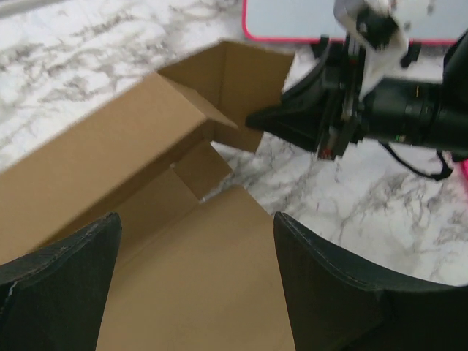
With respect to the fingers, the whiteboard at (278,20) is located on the right.
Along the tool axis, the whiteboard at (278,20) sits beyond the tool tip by 40 cm.
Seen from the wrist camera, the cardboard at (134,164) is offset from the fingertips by 4 cm to the left.
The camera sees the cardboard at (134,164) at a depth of 20 cm.
